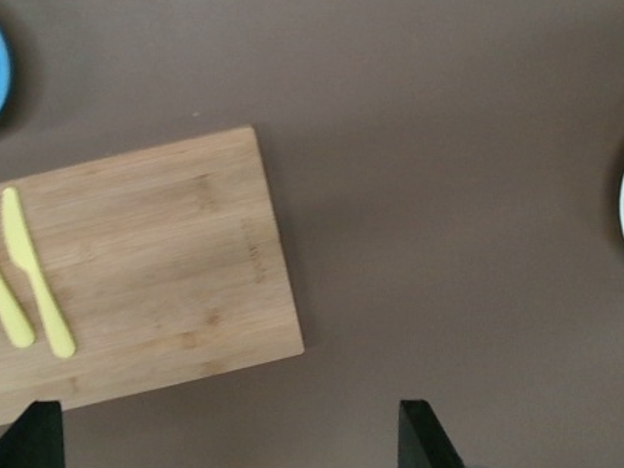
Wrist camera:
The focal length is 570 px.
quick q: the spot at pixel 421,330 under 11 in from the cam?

no

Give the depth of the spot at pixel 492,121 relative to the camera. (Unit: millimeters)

559 mm

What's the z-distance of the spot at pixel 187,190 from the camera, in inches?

20.4 in

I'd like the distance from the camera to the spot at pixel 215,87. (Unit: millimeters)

506 mm

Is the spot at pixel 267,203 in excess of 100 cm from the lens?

no

